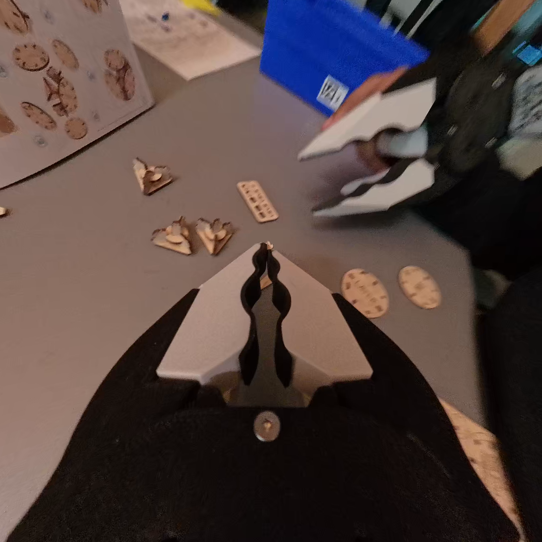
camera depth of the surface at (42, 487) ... 10 cm
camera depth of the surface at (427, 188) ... 19 cm
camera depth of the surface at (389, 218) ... 31 cm
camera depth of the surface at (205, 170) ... 24 cm
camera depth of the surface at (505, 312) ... 24 cm
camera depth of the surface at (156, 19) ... 36 cm
